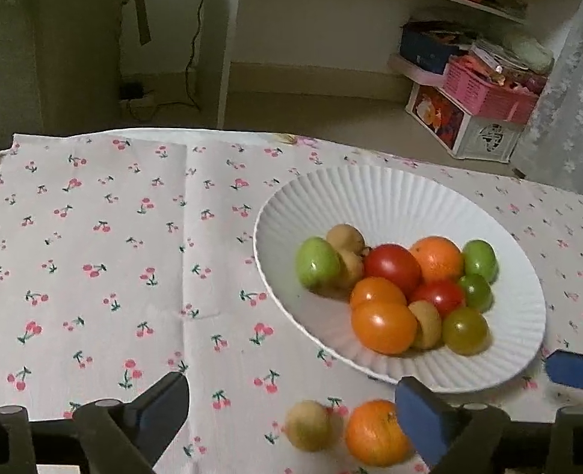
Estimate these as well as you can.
For this photo, is the mandarin located at (376, 432) or the cherry-print tablecloth located at (83, 278) closer to the camera? The mandarin.
Does the camera see the green fruit located at (318, 263) at a greater distance than the small brown fruit located at (309, 425)? Yes.
distance from camera to the point at (101, 449)? About 7.5 centimetres.
Check whether the distance from the camera to the white ribbed plate located at (390, 187) is below 20 centimetres. No.
Of the point at (419, 30) and the point at (223, 163), which sits deeper in the scene? The point at (419, 30).
Depth of the point at (249, 325) from the viewer? About 28.2 centimetres.
So how much further back is the point at (570, 62) than the point at (299, 405), then? About 72.8 centimetres.
